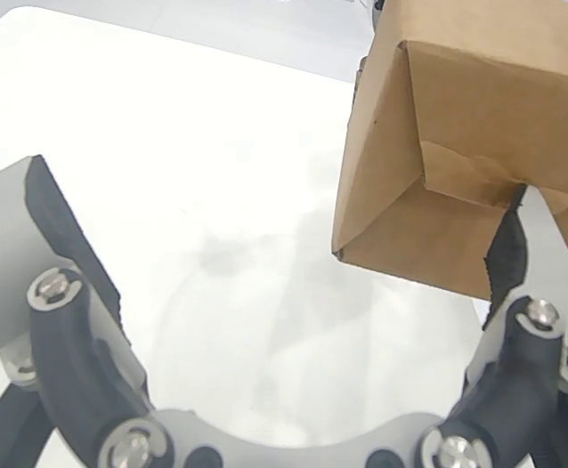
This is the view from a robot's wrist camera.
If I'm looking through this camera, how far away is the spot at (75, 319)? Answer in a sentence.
The spot at (75, 319) has a depth from the camera of 71 millimeters.
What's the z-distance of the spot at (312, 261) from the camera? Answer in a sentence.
The spot at (312, 261) has a depth from the camera of 416 millimeters.
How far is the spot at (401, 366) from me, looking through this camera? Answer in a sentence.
From the look of it, the spot at (401, 366) is 369 millimeters from the camera.
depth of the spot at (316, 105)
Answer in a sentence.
The camera sees the spot at (316, 105) at a depth of 602 millimeters.
